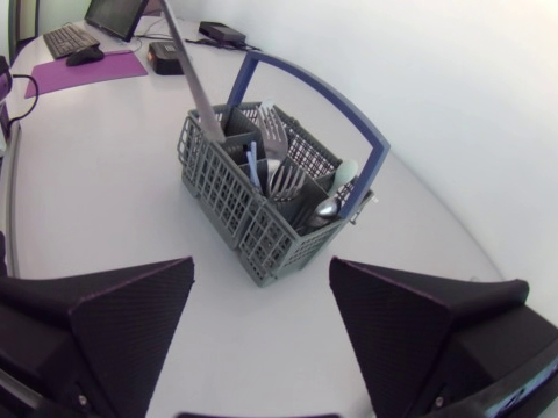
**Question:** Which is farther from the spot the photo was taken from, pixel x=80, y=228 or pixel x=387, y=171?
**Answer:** Pixel x=387, y=171 is further.

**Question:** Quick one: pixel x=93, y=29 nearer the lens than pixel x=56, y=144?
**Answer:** Nope

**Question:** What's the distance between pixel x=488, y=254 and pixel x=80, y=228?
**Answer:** Estimated: 0.927 m.

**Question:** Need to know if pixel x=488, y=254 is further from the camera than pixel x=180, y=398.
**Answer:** Yep

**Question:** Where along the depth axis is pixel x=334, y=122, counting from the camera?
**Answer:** It's roughly 0.726 m from the lens.

